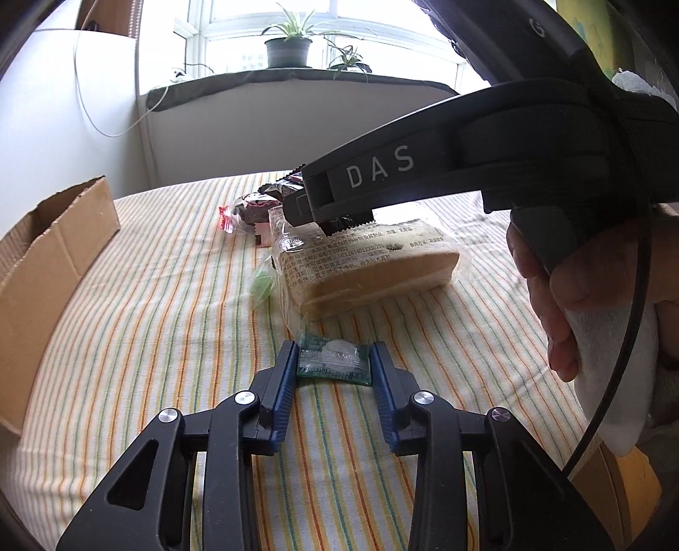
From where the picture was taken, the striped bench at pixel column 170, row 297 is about 0.15 m away.
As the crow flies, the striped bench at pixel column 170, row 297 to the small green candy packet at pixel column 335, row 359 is 0.12 m.
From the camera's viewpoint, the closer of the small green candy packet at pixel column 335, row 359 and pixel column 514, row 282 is the small green candy packet at pixel column 335, row 359.
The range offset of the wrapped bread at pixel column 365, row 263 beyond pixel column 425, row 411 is 0.07 m.
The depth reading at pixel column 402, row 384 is 0.09 m.
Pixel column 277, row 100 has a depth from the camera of 0.58 m.
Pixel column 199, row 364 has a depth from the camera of 0.12 m.
